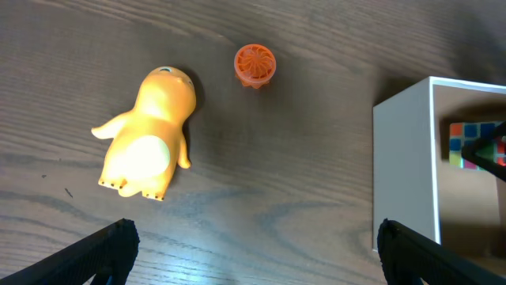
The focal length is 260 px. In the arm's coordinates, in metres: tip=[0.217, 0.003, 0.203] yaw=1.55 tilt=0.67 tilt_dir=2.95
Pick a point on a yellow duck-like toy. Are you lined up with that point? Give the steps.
Yellow duck-like toy: pixel (150, 134)
Spot straight below the gripper: (229, 208)
Gap right in the picture ≈ -0.080 m
Gap up in the picture ≈ 0.070 m
Picture right, in the arm's axes = (cos(yaw), sin(yaw)) = (cos(1.55), sin(1.55)) = (0.021, 1.000)
Picture up, in the arm's axes = (-sin(yaw), cos(yaw)) = (-1.000, 0.021)
Move = gap right · picture right + gap up · picture up = -0.080 · (0.021, 1.000) + 0.070 · (-1.000, 0.021) = (-0.072, -0.079) m
Goal = tip + move = (0.217, 0.003) + (-0.072, -0.079) = (0.145, -0.076) m
Length of the move = √((-0.072)² + (-0.079)²) = 0.107 m
Lined up (within 0.02 m)? 0.107 ≥ 0.02, so no
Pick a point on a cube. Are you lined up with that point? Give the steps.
Cube: pixel (468, 139)
Spot straight below the gripper: (229, 208)
Gap right in the picture ≈ 0.284 m
Gap up in the picture ≈ 0.085 m
Picture right, in the arm's axes = (cos(yaw), sin(yaw)) = (cos(1.55), sin(1.55)) = (0.021, 1.000)
Picture up, in the arm's axes = (-sin(yaw), cos(yaw)) = (-1.000, 0.021)
Move = gap right · picture right + gap up · picture up = 0.284 · (0.021, 1.000) + 0.085 · (-1.000, 0.021) = (-0.079, 0.286) m
Goal = tip + move = (0.217, 0.003) + (-0.079, 0.286) = (0.138, 0.289) m
Length of the move = √((-0.079)² + 0.286²) = 0.297 m
Lined up (within 0.02 m)? 0.297 ≥ 0.02, so no
